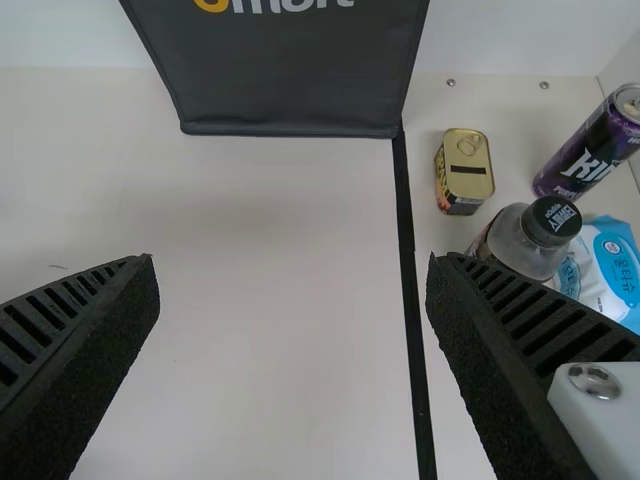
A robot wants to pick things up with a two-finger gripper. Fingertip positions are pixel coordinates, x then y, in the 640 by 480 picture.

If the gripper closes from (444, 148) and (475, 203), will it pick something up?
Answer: No

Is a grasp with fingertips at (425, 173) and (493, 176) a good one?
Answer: Yes

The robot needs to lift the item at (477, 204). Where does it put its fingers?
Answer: [[426, 183], [495, 197]]

